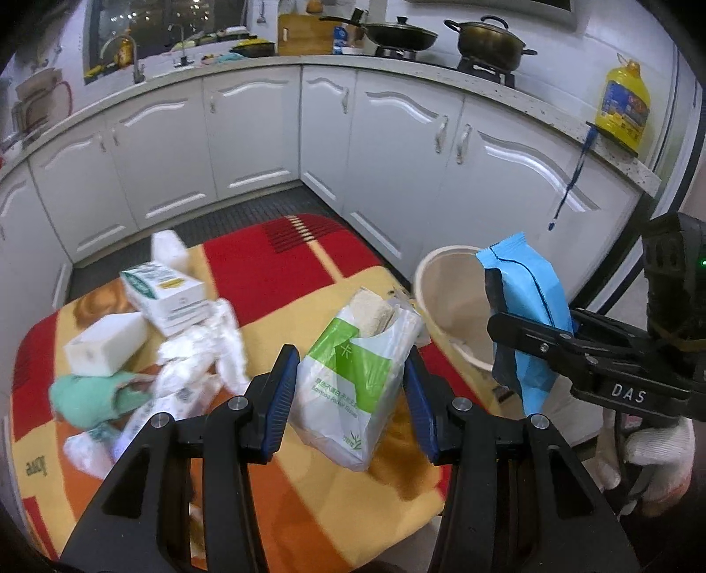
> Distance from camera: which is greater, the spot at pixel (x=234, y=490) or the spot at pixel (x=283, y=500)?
spot at pixel (x=283, y=500)
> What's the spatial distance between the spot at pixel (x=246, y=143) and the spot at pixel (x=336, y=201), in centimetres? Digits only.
53.7
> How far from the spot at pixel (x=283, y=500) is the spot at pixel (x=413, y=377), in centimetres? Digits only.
15.3
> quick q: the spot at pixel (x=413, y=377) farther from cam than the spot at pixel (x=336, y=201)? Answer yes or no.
No
